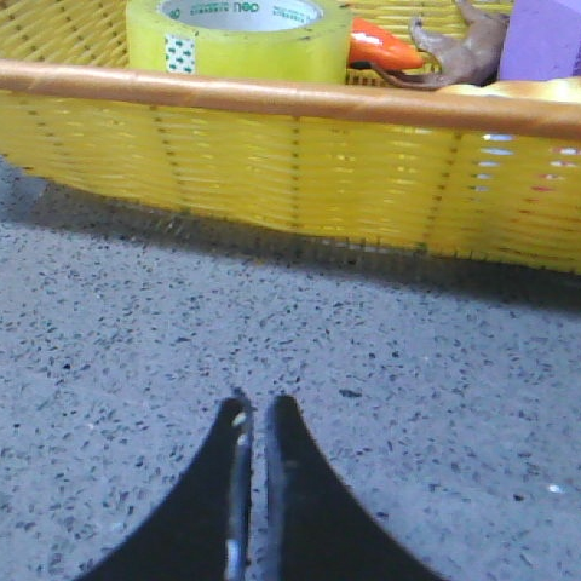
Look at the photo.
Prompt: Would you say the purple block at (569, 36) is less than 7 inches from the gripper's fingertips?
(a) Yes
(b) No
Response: b

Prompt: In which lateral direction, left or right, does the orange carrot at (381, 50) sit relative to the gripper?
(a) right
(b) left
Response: a

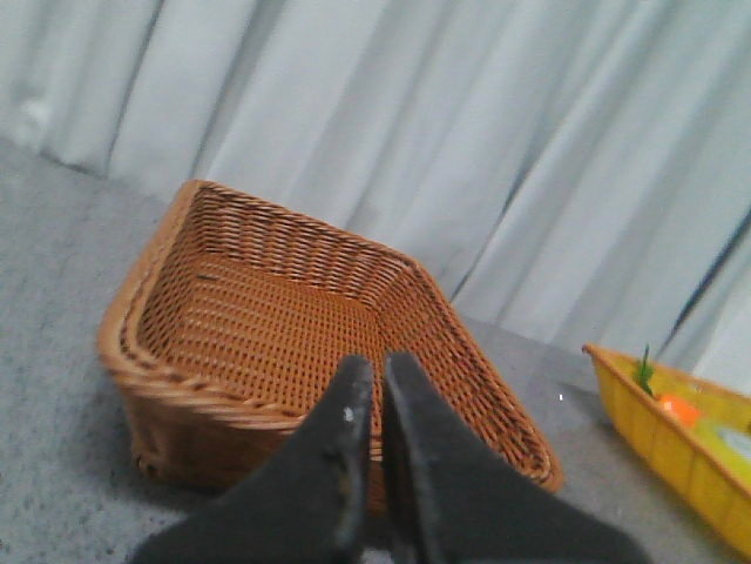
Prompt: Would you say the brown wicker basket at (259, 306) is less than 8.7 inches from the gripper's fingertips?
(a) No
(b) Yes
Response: a

